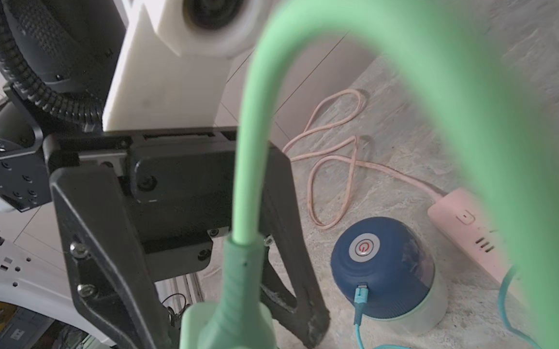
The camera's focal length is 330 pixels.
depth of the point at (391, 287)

11.7 in

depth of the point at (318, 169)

24.7 in

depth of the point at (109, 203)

4.8 in

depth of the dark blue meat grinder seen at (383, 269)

11.8 in

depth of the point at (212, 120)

6.5 in

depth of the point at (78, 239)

5.0 in

